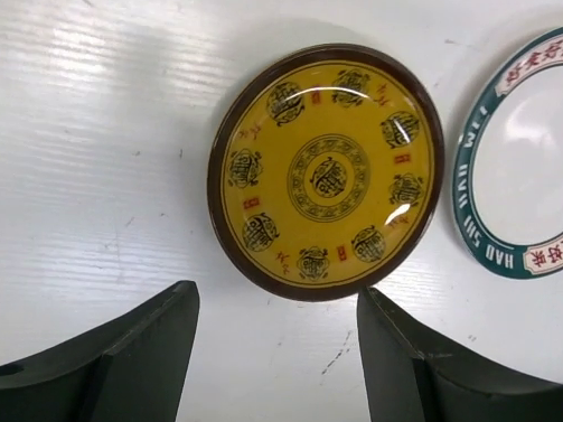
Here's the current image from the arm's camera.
The yellow plate at pixel 327,172 left of the gripper? Write 1 for yes and 0 for no. Answer: 0
the depth at the yellow plate at pixel 327,172? No need to be exact. Tell me briefly. Answer: Along the camera's viewing axis, the yellow plate at pixel 327,172 is 267 mm out.
